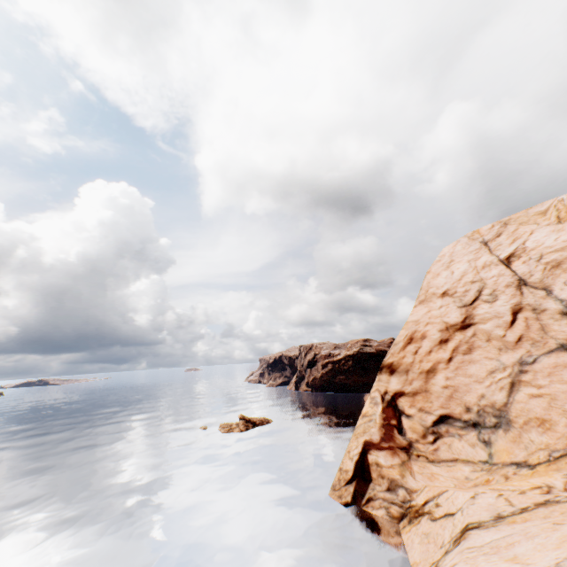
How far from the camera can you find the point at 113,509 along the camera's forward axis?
85.7 ft

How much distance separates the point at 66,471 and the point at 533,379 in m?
52.7

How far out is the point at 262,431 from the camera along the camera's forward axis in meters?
48.8

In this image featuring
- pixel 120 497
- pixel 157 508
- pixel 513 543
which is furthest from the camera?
pixel 120 497

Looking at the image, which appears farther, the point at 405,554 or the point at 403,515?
the point at 403,515

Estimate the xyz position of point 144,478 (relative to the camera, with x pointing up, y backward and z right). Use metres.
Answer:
(-22.39, -32.50, -15.89)

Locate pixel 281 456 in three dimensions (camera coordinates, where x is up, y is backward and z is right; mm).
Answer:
(-22509, -36844, -288)

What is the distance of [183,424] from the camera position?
57719 mm

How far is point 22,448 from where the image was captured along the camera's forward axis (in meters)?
47.8

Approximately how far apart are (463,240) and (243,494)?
40.4 m

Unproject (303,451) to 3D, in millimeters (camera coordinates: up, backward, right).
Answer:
(-22651, -38250, 2689)

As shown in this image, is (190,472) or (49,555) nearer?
(49,555)

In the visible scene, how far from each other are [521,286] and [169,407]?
3239 inches

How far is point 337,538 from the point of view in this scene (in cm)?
2030

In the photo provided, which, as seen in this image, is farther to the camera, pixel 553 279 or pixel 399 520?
pixel 553 279

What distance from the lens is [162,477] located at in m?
32.4

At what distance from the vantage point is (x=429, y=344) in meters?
33.6

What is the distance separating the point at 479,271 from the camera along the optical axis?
1314 inches

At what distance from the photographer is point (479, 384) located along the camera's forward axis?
27.6m

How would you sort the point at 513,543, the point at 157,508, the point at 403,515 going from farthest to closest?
the point at 157,508 → the point at 403,515 → the point at 513,543

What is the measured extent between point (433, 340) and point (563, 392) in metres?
12.3

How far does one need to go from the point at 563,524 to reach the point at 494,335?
2050cm

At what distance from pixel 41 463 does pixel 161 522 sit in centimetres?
2932
